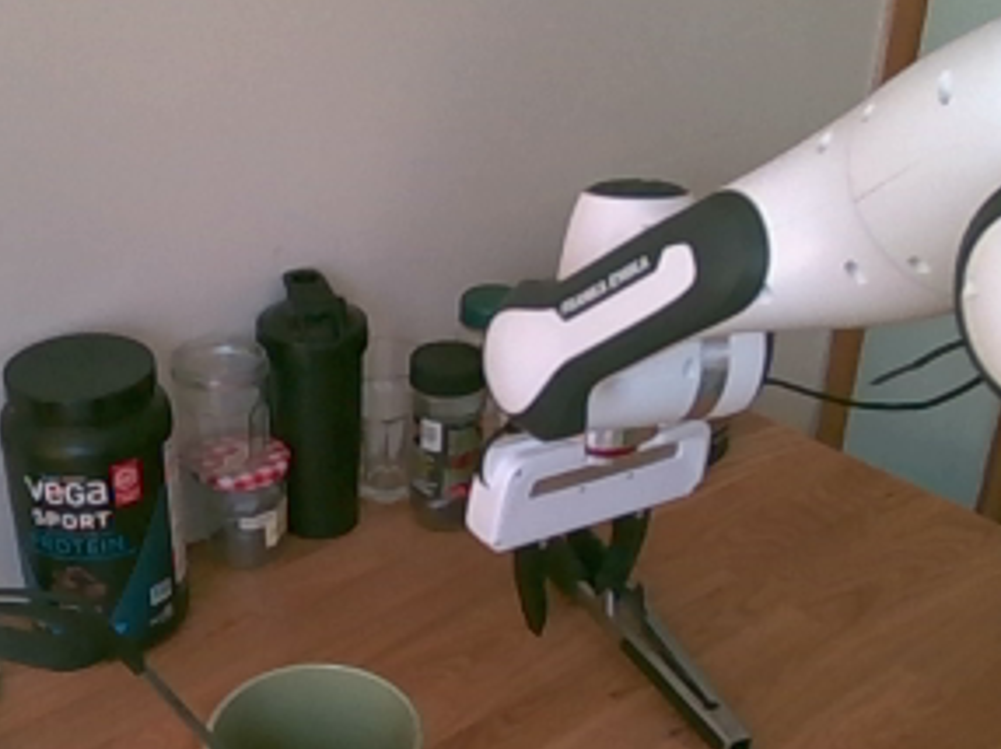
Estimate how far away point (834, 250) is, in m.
0.634
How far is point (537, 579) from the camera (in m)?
1.025
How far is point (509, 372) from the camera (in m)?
0.827
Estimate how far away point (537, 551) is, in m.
1.011
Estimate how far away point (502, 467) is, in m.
0.955
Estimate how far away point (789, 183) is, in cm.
65.1
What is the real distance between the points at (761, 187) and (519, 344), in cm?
19.0
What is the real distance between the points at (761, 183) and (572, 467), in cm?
34.6
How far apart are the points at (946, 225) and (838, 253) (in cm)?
6.3
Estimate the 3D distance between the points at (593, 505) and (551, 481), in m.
0.050
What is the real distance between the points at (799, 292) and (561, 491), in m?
0.349
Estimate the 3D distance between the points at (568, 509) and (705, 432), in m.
0.122
